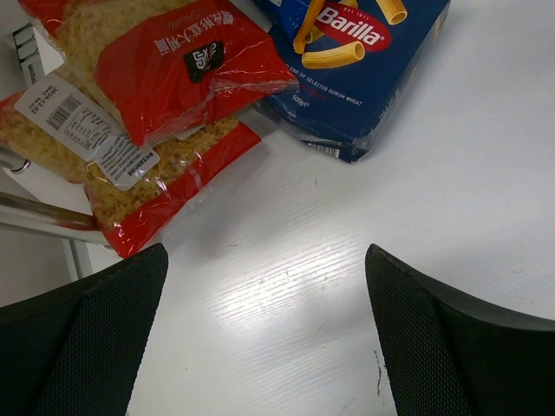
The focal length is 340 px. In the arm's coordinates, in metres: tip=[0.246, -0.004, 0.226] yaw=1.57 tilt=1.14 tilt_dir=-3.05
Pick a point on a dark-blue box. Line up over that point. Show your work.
Dark-blue box: pixel (373, 79)
Spot straight below the gripper: (315, 278)
Gap right in the picture ~ 0.066 m
Gap up in the picture ~ 0.178 m
Picture right, in the arm's axes = (cos(yaw), sin(yaw)) = (cos(1.57), sin(1.57)) = (0.001, 1.000)
Picture up, in the arm's axes = (-sin(yaw), cos(yaw)) = (-1.000, 0.001)
Move = gap right * picture right + gap up * picture up = 0.066 * (0.001, 1.000) + 0.178 * (-1.000, 0.001) = (-0.178, 0.066) m
New position = tip + move = (0.246, -0.004) + (-0.178, 0.066) = (0.068, 0.062) m
Length of the move = sqrt((-0.178)**2 + 0.066**2) = 0.190 m
Lined up to begin with (within 0.02 m)? 0.190 >= 0.02, so no
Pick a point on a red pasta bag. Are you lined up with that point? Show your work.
Red pasta bag: pixel (173, 61)
Spot straight below the gripper: (315, 278)
Gap right in the picture ~ -0.092 m
Gap up in the picture ~ 0.161 m
Picture right, in the arm's axes = (cos(yaw), sin(yaw)) = (cos(1.57), sin(1.57)) = (0.001, 1.000)
Picture up, in the arm's axes = (-sin(yaw), cos(yaw)) = (-1.000, 0.001)
Move = gap right * picture right + gap up * picture up = -0.092 * (0.001, 1.000) + 0.161 * (-1.000, 0.001) = (-0.161, -0.092) m
New position = tip + move = (0.246, -0.004) + (-0.161, -0.092) = (0.085, -0.096) m
Length of the move = sqrt((-0.161)**2 + (-0.092)**2) = 0.185 m
Lined up (within 0.02 m)? 0.185 >= 0.02, so no
